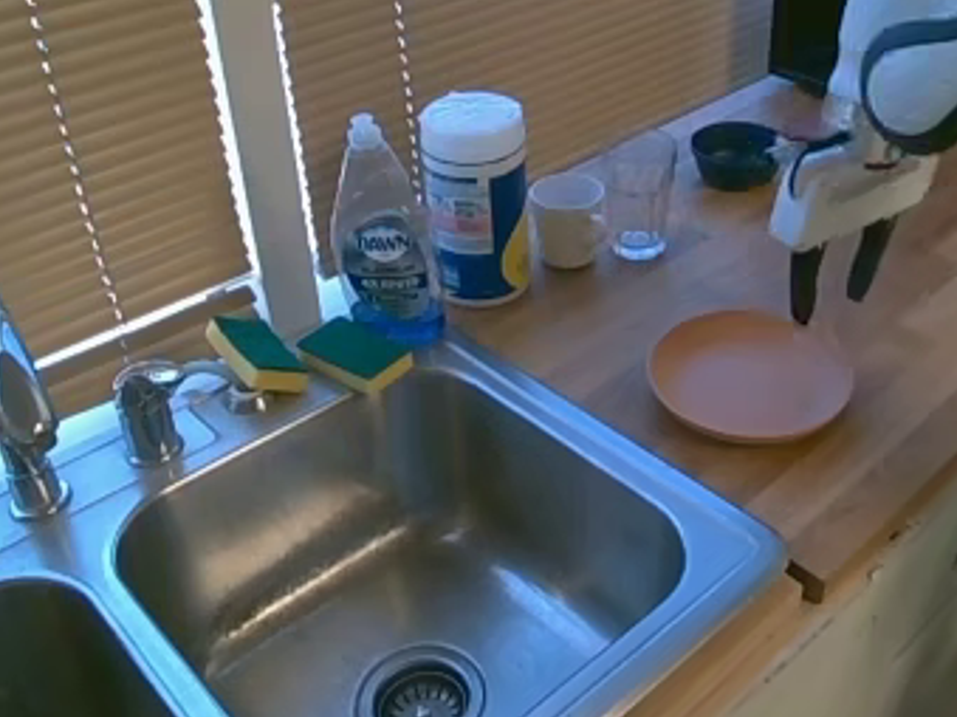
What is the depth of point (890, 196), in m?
1.039
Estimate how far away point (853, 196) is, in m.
0.997
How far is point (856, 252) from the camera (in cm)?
109.5
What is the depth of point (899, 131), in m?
0.835
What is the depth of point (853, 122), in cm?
96.1
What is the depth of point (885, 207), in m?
1.041
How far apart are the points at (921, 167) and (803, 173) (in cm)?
16.8
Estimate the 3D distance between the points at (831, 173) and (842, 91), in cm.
7.1
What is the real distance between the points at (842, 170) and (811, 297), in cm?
13.4
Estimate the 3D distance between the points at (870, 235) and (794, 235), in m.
0.147
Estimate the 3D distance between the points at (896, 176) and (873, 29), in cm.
16.7
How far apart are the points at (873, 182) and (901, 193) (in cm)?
5.3
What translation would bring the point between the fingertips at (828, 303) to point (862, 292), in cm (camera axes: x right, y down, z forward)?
3.7, -1.0, 1.6
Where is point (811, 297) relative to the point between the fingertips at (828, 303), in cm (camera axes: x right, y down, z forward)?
-2.7, -0.8, -4.9
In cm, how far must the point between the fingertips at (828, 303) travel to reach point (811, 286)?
6.7
